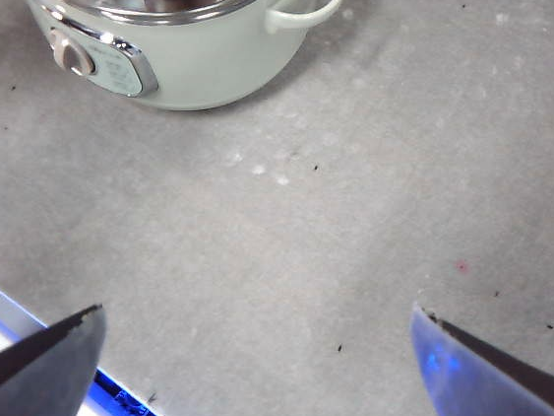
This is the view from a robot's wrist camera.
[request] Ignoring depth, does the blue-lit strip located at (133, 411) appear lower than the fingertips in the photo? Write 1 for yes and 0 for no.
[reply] 1
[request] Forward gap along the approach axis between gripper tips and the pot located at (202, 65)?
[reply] 25.8 cm
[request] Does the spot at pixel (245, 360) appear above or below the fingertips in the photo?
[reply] below
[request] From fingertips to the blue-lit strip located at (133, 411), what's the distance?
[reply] 8.0 cm
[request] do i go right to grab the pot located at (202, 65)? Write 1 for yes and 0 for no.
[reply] 0
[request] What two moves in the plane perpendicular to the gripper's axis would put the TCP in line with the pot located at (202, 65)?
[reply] 5.1 cm left, 6.7 cm up
